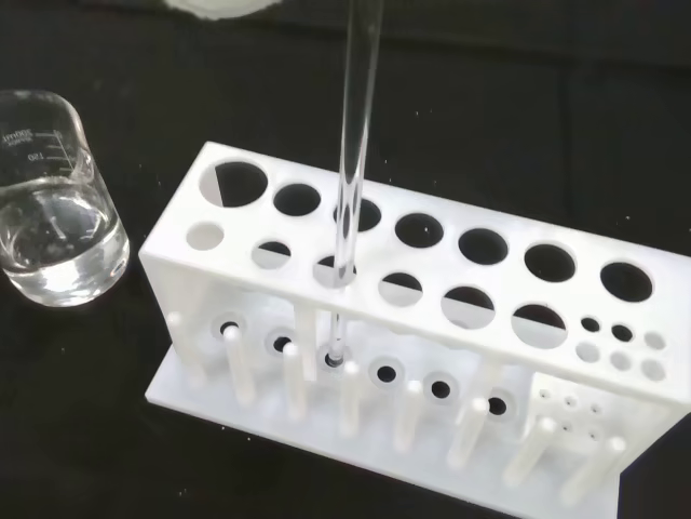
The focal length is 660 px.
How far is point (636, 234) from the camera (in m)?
0.402
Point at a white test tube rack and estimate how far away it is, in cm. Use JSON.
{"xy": [473, 389], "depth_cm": 28.7}
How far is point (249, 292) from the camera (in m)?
0.363
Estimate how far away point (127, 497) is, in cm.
30.6
